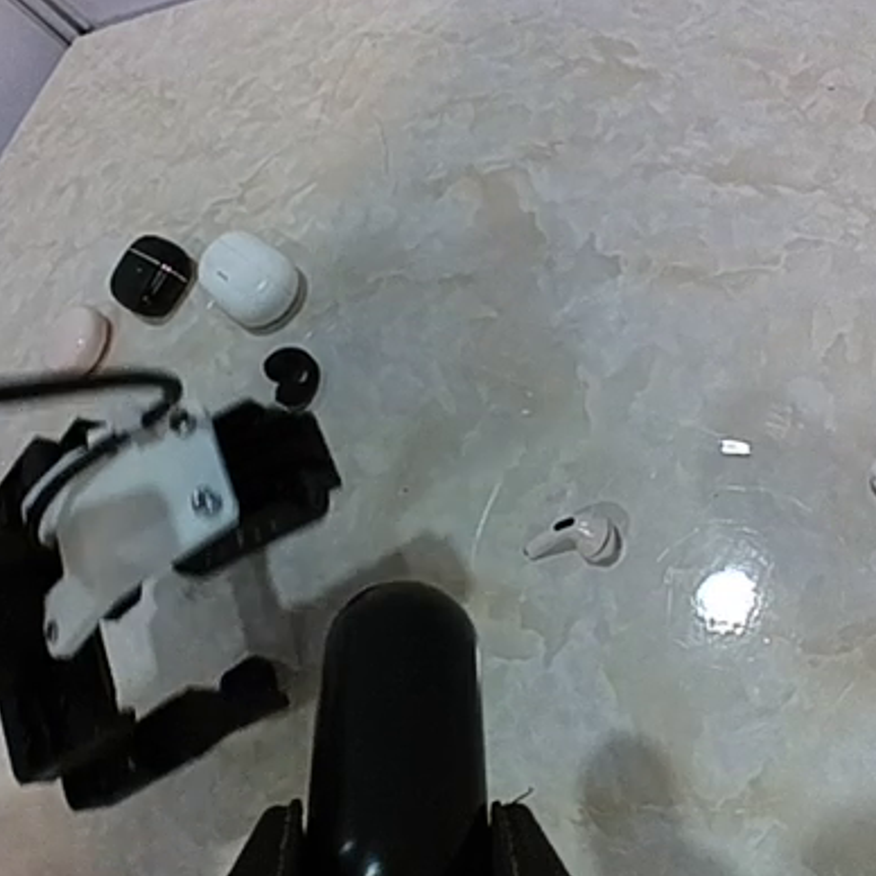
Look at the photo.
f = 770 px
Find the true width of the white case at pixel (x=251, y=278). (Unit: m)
0.039 m
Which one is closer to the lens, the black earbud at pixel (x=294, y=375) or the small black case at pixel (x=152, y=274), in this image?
the black earbud
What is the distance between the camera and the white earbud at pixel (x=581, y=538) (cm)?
25.1 cm
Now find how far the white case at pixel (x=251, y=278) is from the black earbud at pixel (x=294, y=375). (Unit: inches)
2.2 in
